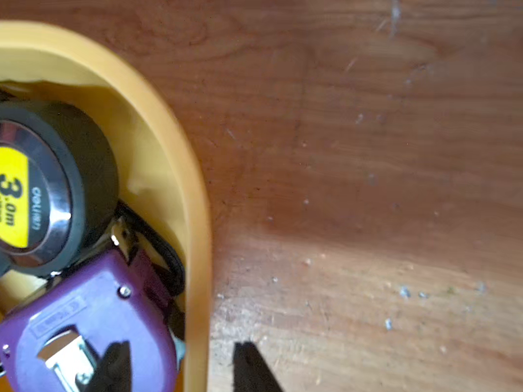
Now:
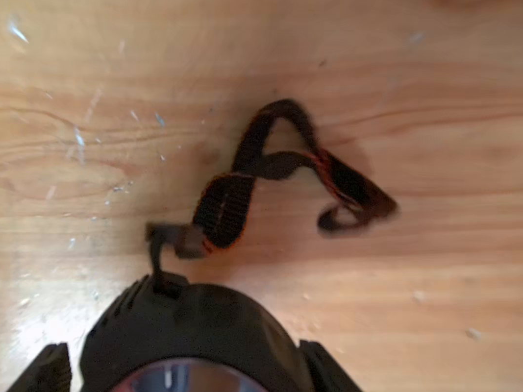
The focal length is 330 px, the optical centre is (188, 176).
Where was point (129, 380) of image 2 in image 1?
moved
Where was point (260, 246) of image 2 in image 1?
out of view
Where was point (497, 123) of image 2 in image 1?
out of view
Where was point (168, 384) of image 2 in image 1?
moved
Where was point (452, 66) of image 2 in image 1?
out of view
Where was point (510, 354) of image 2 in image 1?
out of view
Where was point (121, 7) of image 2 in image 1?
out of view
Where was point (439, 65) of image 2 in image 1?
out of view
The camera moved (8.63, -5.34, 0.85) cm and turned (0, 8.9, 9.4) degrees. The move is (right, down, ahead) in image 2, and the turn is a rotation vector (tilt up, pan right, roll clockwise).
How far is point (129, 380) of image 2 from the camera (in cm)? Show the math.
Match in image 1: it moved, so can't triangulate
Estimated depth: about 6.5 cm
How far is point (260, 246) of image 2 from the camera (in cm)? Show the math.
Match in image 1: out of view, so can't triangulate
Estimated depth: about 12.5 cm
